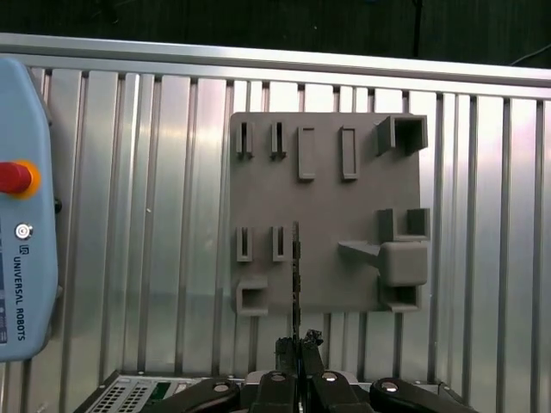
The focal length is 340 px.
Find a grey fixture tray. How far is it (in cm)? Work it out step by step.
Location: (337, 174)
Edges: (327, 113), (332, 310)
Size in the image = √((332 - 327)² + (310 - 113)²) = 197 px
Real size ≈ 21.4 cm
Distance from the camera = focal length × real size / size in the image = 340 × 21.4 / 197 = 36.9 cm
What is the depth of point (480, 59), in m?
1.254
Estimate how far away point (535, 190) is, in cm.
38.7
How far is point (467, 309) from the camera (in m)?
0.379
